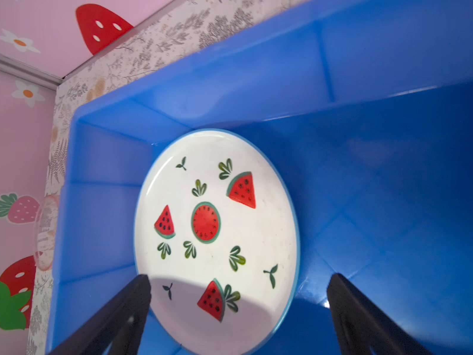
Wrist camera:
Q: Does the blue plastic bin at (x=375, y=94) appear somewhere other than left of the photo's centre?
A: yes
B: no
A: A: yes
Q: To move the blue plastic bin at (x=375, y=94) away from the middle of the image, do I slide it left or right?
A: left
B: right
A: B: right
